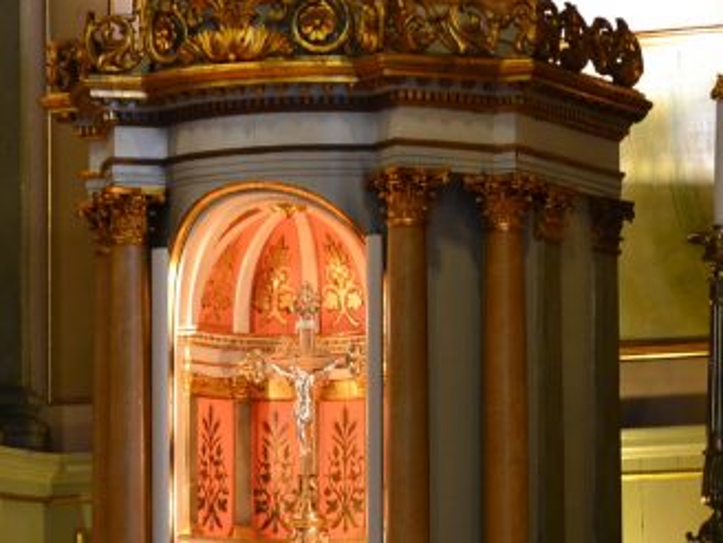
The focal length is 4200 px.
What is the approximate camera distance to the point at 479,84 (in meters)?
16.5

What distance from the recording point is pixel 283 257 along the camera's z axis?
17.4 m

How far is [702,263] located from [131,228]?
4321 mm

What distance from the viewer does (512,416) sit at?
16.4 meters

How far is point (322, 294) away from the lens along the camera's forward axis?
57.1 feet

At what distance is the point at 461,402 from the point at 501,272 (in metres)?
0.53

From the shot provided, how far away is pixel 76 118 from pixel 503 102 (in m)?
1.83

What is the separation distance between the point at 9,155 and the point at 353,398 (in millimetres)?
4462

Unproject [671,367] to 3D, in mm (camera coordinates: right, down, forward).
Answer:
(1474, 457, 20021)

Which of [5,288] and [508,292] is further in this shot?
[5,288]

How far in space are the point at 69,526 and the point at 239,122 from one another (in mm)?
4525

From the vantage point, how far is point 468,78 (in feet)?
53.8

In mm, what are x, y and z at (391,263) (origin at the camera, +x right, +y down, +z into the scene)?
(116, -30, 16318)

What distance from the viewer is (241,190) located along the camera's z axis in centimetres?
1658

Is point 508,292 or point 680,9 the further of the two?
point 680,9

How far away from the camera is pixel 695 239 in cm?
1734

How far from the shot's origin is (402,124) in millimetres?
16356

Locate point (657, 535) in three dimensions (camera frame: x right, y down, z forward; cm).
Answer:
(140, 124, 1982)

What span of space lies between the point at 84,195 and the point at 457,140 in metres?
4.90

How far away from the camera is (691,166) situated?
2017 cm

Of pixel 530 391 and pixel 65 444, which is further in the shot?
pixel 65 444
